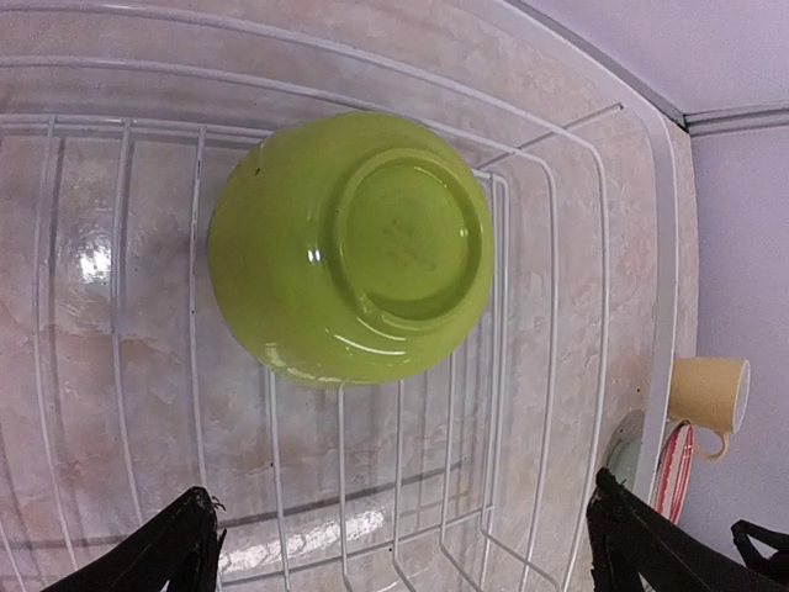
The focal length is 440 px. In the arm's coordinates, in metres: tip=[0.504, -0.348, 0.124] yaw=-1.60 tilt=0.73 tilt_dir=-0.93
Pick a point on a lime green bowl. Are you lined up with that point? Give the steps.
Lime green bowl: pixel (351, 234)
Where the gripper would land if lowered straight down: (258, 409)
Gap right in the image ≈ 0.009 m
Gap up in the image ≈ 0.068 m
Image right, in the arm's axes = (cos(yaw), sin(yaw)) = (cos(-1.60), sin(-1.60)) = (-0.029, -1.000)
Image up, in the arm's axes = (-sin(yaw), cos(yaw)) = (1.000, -0.029)
Move = gap right × image right + gap up × image up = 0.009 × (-0.029, -1.000) + 0.068 × (1.000, -0.029) = (0.068, -0.011) m
New position = tip + move = (0.504, -0.348) + (0.068, -0.011) = (0.572, -0.359) m
Distance to move = √(0.068² + (-0.011)²) = 0.069 m
Lined up (within 0.02 m)? 0.069 ≥ 0.02, so no
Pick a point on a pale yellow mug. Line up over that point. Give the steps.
Pale yellow mug: pixel (710, 387)
Where the gripper would land if lowered straight down: (258, 409)
Gap right in the image ≈ 0.418 m
Gap up in the image ≈ -0.059 m, after correcting for the viewing angle (in raw pixels, the point is above the landing spot)
Image right, in the arm's axes = (cos(yaw), sin(yaw)) = (cos(-1.60), sin(-1.60)) = (-0.029, -1.000)
Image up, in the arm's axes = (-sin(yaw), cos(yaw)) = (1.000, -0.029)
Move = gap right × image right + gap up × image up = 0.418 × (-0.029, -1.000) + (-0.059) × (1.000, -0.029) = (-0.071, -0.416) m
New position = tip + move = (0.504, -0.348) + (-0.071, -0.416) = (0.433, -0.764) m
Distance to move = √((-0.071)² + (-0.416)²) = 0.422 m
Lined up to begin with (within 0.02 m)? 0.422 ≥ 0.02, so no
